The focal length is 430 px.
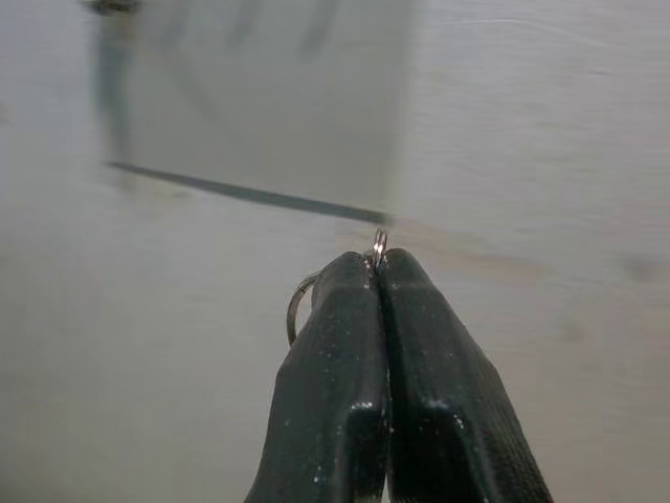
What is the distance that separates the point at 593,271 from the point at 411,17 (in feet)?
0.659

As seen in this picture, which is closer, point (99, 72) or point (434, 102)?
point (434, 102)

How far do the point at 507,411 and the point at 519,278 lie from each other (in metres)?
0.258

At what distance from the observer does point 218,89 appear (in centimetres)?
32.7

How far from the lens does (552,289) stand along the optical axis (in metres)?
0.291

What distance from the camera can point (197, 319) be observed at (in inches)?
16.72

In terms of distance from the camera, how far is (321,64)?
292 millimetres

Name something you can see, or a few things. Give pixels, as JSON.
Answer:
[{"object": "key ring", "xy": [296, 305]}]

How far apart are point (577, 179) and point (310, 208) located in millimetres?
185

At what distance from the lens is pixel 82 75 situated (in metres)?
0.373

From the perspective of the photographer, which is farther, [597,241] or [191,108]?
[191,108]

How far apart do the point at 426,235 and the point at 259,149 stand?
145 millimetres

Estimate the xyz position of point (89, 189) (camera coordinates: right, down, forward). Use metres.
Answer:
(-0.242, -0.058, 0.418)

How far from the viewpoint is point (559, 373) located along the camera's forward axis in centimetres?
30.9

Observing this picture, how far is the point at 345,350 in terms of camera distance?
0.207ft

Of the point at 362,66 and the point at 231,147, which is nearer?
the point at 362,66

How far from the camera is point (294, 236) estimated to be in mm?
350

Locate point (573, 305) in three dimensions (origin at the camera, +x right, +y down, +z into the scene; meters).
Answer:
(0.163, 0.039, 0.289)
